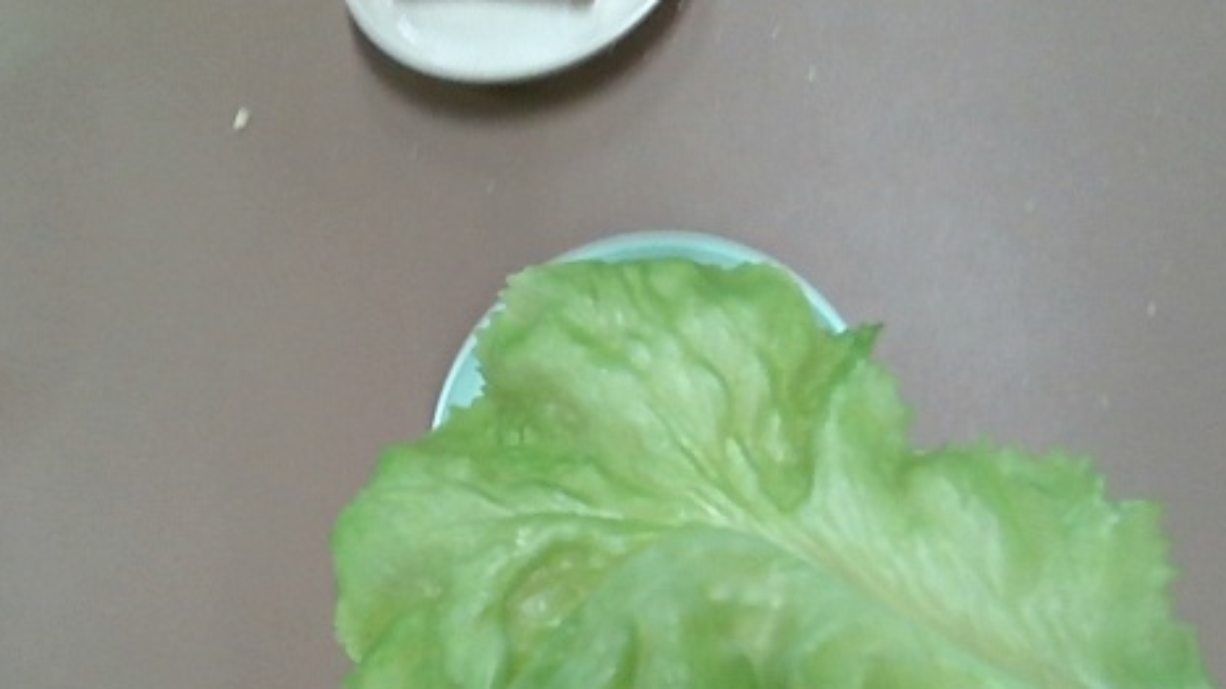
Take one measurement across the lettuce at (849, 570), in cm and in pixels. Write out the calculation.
True size ≈ 13.1 cm
Opposite edges: (341, 514), (1169, 606)
Apparent size = √((1169 - 341)² + (606 - 514)²) = 833 px
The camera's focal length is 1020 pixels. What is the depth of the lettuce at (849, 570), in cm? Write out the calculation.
Depth = focal length × true size / apparent size = 1020 × 13.1 / 833 = 16.0 cm
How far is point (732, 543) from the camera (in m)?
0.157
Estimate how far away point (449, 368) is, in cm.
49.7
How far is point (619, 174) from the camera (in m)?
0.504
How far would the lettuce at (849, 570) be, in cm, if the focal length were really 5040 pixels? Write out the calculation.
Depth = focal length × true size / apparent size = 5040 × 13.1 / 833 = 79.3 cm
